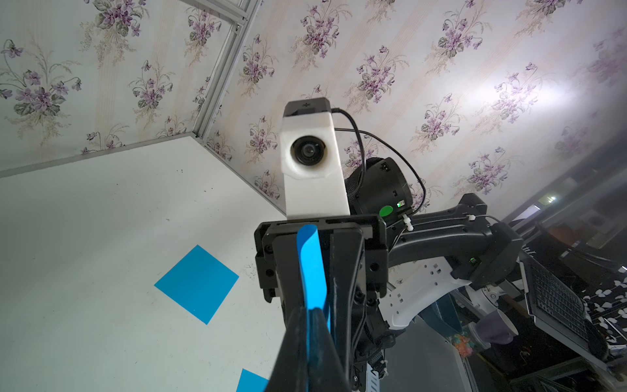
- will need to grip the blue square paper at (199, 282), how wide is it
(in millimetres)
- 119 mm.
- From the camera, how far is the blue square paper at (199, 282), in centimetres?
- 45.5 cm.
